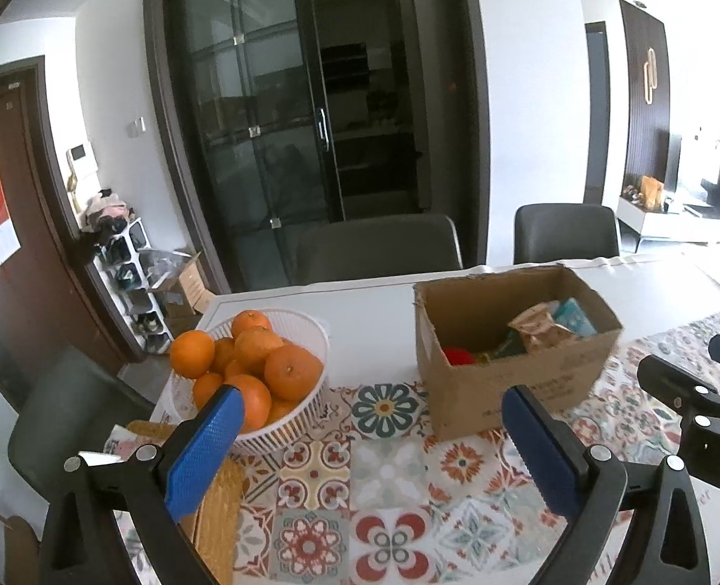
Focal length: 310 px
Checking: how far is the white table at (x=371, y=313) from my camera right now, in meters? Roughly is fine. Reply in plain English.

I'd estimate 0.60 m.

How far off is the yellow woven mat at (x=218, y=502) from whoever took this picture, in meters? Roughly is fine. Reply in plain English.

I'd say 0.27 m.

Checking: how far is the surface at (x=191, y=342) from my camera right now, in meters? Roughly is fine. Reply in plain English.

About 0.42 m from the camera.

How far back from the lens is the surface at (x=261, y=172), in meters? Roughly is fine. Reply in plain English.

It's about 1.45 m away.

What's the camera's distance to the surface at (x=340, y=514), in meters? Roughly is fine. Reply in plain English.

Roughly 0.30 m from the viewpoint.

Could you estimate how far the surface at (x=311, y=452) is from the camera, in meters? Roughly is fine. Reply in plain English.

It's roughly 0.37 m from the lens.

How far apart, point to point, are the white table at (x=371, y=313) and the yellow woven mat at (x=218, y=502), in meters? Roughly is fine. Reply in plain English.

Around 0.43 m, point to point.

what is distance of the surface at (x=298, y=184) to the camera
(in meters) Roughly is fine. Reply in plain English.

1.49 m or so.

